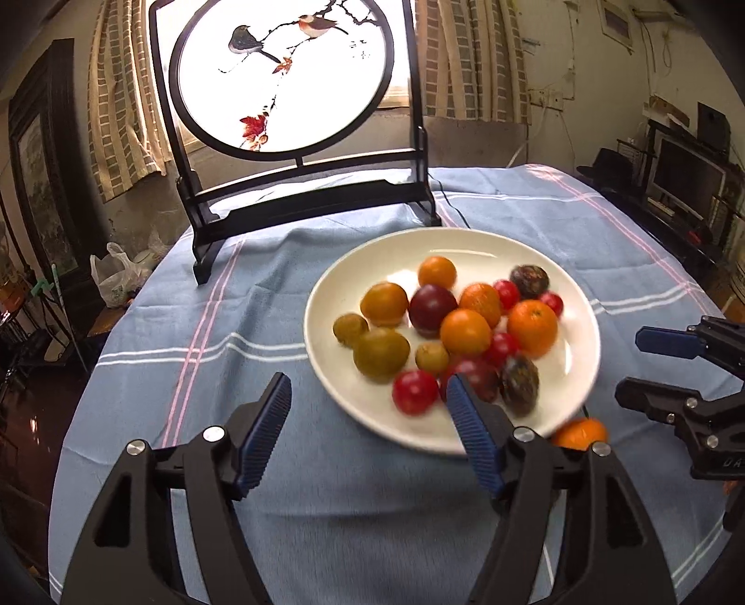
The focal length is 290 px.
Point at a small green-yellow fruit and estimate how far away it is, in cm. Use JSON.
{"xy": [348, 327], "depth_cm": 22.4}
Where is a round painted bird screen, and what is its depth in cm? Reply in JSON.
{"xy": [280, 78], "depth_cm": 26.6}
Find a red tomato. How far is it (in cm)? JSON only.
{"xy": [552, 302], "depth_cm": 21.3}
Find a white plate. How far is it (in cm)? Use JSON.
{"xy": [466, 238], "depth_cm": 31.1}
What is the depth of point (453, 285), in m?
0.263
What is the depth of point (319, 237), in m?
0.399
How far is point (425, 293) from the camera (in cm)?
22.5
